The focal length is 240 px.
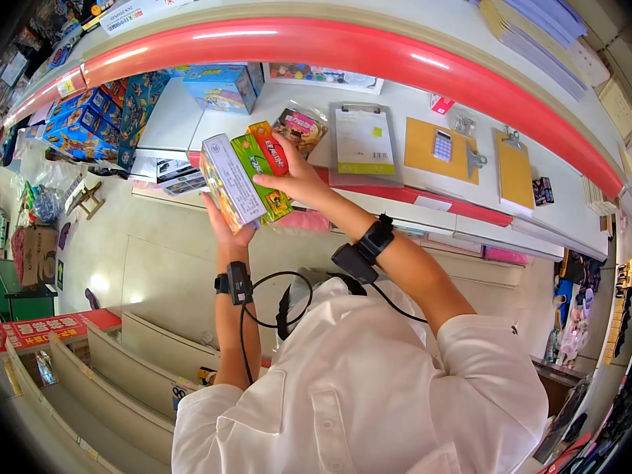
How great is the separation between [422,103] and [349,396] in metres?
0.664

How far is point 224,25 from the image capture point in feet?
0.433

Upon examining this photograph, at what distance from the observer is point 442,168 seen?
518 millimetres

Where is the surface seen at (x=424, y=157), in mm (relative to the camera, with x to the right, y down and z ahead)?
(260, -190, 519)

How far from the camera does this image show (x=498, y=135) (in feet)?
1.701

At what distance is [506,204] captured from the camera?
1.683 ft

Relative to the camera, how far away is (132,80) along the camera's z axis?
390 mm

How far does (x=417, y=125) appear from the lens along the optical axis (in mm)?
530

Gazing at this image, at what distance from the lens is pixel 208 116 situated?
0.523 m

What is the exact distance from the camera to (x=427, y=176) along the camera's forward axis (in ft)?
1.665

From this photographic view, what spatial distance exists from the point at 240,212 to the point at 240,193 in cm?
2.8

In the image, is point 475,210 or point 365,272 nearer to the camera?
point 365,272

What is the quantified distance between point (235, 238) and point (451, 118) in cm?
60.5

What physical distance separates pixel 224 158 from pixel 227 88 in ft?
0.729

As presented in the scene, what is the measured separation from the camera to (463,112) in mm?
500

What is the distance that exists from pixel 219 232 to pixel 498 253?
1.545 m

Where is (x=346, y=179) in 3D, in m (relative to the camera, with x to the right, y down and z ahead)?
(0.063, -0.120, 0.496)

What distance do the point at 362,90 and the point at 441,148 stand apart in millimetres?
247

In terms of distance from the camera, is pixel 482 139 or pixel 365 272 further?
pixel 482 139

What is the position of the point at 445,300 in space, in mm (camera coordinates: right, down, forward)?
(166, 85, 275)
